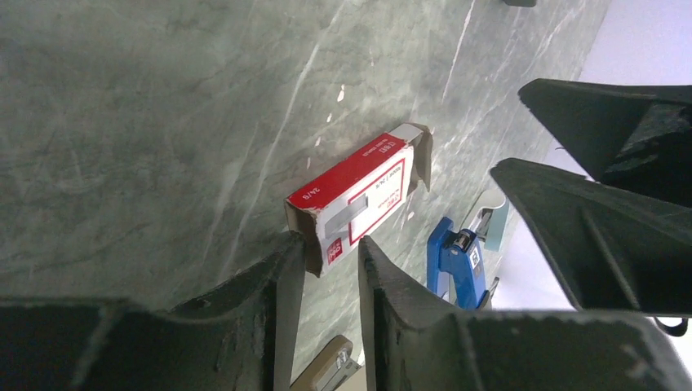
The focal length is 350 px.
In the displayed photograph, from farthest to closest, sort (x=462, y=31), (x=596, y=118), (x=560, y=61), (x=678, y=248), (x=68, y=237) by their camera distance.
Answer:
1. (x=560, y=61)
2. (x=462, y=31)
3. (x=596, y=118)
4. (x=678, y=248)
5. (x=68, y=237)

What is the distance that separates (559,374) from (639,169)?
0.206m

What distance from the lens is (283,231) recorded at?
14.6 cm

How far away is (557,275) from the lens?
161mm

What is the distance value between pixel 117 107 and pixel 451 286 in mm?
344

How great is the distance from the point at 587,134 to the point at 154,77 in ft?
0.650

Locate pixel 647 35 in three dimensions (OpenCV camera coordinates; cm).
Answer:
(56.0, -30.1, 64.6)

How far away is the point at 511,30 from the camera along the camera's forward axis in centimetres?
27.1

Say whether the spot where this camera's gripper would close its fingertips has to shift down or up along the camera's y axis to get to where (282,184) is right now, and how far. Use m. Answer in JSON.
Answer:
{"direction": "up", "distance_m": 0.022}

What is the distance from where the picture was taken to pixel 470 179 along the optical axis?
0.334 meters

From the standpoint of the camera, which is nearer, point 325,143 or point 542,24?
point 325,143

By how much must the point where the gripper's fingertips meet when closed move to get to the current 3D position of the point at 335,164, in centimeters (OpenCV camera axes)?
(0.2, -3.2, 0.7)

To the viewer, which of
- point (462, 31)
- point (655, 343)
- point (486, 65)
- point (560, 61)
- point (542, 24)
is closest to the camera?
point (655, 343)

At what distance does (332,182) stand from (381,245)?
9.5 centimetres

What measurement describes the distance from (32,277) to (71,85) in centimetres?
4.5

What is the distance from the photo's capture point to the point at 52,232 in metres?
0.080

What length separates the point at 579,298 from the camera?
0.158m

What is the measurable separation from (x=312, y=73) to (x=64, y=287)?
9.7 cm

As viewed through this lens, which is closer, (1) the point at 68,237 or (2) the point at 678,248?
(1) the point at 68,237

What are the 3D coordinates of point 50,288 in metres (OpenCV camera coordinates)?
(-0.071, 0.022, 0.084)

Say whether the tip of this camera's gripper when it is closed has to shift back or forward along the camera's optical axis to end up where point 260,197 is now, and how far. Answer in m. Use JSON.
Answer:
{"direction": "back", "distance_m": 0.022}

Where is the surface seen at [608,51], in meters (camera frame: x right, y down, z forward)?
(0.515, -0.286, 0.681)

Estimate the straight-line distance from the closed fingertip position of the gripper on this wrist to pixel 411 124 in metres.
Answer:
0.079

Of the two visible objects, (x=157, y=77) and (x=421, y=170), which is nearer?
(x=157, y=77)

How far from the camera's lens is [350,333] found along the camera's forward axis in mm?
242

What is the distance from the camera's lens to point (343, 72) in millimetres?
137

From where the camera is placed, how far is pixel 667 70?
634 mm
